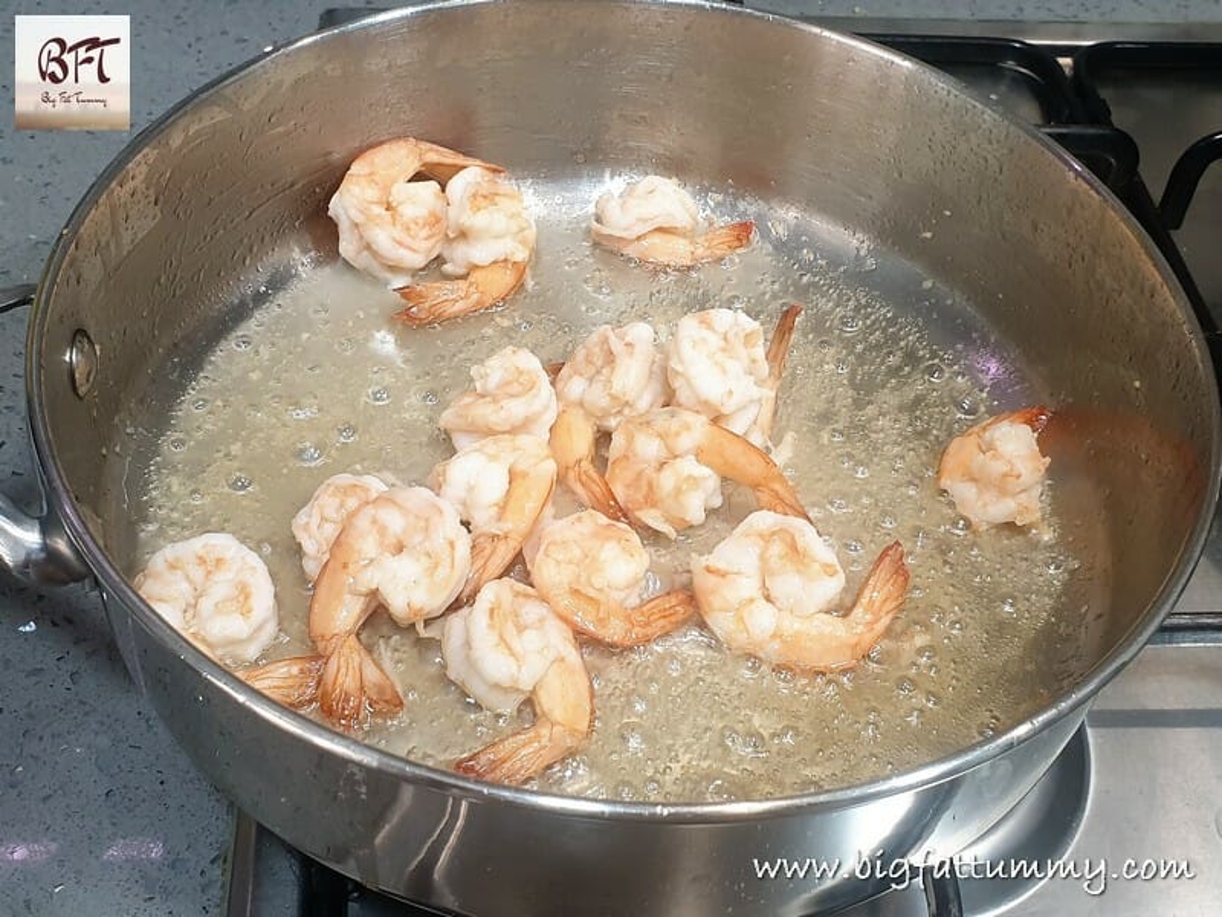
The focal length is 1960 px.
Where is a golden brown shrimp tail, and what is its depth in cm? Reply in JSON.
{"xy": [514, 534], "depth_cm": 48.6}
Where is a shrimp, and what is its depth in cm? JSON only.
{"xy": [390, 576], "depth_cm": 46.2}
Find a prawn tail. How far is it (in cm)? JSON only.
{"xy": [460, 294], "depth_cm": 56.2}
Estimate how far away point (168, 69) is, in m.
0.638
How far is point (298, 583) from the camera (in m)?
0.494
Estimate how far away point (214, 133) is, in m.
0.540
